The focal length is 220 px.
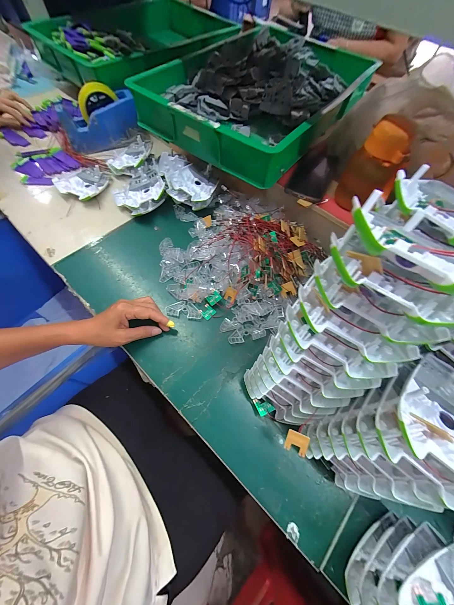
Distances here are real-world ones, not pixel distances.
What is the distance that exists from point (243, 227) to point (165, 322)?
218 millimetres

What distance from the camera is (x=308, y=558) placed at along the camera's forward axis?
10.75 inches

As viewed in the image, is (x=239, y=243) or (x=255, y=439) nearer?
(x=255, y=439)

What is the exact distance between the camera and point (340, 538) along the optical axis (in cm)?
28.6

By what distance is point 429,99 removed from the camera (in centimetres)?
37.5

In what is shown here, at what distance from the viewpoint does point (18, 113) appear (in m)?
0.630

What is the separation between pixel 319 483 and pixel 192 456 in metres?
0.269

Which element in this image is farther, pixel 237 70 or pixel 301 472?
pixel 237 70

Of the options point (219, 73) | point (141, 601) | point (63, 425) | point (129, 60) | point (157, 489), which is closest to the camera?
point (141, 601)

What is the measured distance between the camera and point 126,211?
1.694 ft

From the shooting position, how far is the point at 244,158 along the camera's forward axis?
409 millimetres

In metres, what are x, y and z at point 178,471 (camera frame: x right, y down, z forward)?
(-0.100, 0.347, 0.455)

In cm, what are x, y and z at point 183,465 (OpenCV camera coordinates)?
(-9.0, 34.1, 46.1)

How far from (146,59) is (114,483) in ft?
3.101

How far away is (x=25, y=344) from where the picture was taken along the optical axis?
1.051 feet

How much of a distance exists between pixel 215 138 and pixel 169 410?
0.559 metres

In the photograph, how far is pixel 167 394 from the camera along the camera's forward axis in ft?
1.144

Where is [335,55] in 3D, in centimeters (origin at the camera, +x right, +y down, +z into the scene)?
(30.0, -68.4, 61.2)

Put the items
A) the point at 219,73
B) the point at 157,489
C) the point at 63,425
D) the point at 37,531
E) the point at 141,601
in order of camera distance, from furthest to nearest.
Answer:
the point at 219,73
the point at 157,489
the point at 63,425
the point at 141,601
the point at 37,531

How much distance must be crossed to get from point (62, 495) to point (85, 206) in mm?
542

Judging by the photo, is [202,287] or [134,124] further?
[134,124]

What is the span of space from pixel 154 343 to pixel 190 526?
35.0cm

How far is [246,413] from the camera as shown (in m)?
0.346
